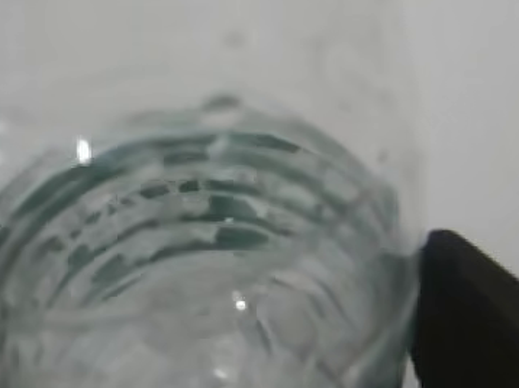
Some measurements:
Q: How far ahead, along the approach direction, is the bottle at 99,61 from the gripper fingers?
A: about 7.7 inches
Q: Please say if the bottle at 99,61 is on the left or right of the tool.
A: left
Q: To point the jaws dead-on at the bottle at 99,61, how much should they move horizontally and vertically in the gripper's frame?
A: left by 1.7 inches, down by 1.5 inches
